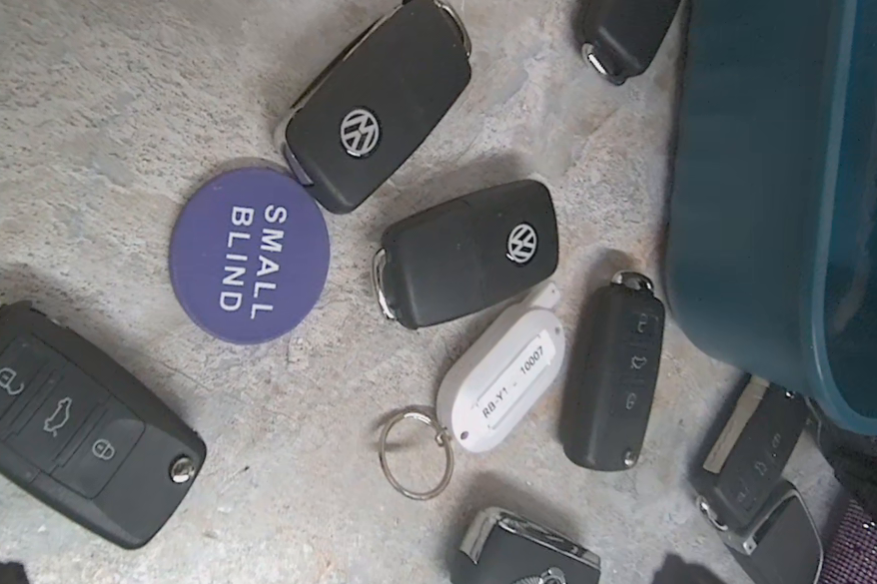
The car key at (45, 408) — depth in centimetres? No need to be exact. Spell it out.
Sixteen centimetres.
How wide does the purple chip at (252, 230) measure in centimetres? No need to be exact. Spell it out.
Five centimetres.
